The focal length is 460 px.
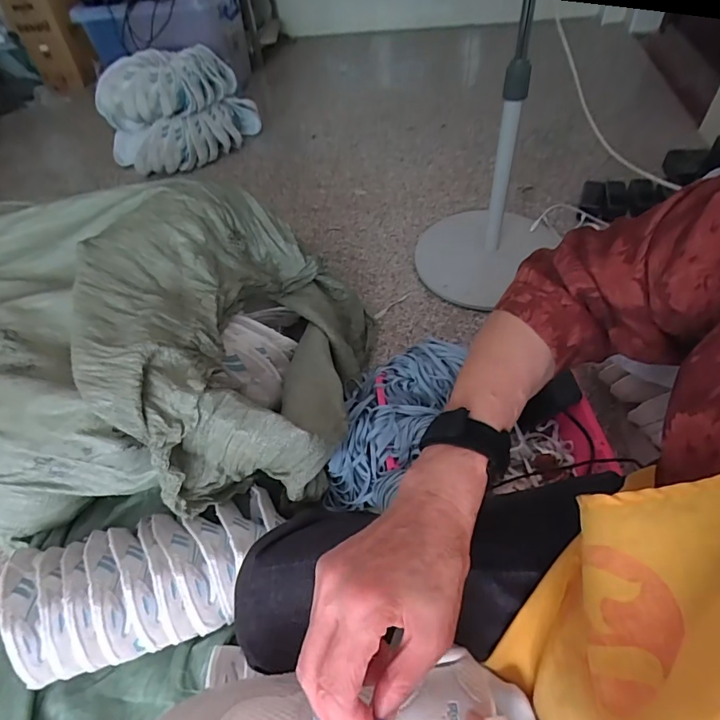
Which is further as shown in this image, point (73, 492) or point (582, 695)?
point (73, 492)

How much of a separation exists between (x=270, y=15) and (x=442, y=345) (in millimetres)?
1236

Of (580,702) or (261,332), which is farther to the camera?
(261,332)

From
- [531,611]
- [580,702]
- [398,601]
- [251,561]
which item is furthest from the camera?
[251,561]

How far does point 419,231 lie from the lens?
1579 millimetres

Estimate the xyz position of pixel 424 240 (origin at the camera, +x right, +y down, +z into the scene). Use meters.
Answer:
(0.198, -0.368, 1.419)

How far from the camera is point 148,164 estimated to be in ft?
5.001

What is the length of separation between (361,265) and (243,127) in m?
0.756

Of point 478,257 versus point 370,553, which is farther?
point 478,257

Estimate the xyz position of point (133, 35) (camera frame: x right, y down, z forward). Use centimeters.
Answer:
(-69.6, -99.8, 141.3)

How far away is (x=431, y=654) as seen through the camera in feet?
0.838

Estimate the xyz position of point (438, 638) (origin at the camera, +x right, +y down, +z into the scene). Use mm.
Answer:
(44, 156, 257)

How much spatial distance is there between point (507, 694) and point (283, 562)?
18.1 centimetres

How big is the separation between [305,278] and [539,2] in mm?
843

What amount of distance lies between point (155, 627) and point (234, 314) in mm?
539

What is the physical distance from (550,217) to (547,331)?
1.397m

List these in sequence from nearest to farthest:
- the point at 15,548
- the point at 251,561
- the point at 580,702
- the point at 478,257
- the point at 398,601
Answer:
the point at 398,601 < the point at 580,702 < the point at 251,561 < the point at 15,548 < the point at 478,257

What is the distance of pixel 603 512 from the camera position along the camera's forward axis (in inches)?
10.50

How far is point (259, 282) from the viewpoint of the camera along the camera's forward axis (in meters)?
0.965

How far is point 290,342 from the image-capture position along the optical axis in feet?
3.059

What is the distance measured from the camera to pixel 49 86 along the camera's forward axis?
1912 millimetres

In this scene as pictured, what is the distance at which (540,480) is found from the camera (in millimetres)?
830

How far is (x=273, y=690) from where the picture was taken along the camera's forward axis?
0.985ft
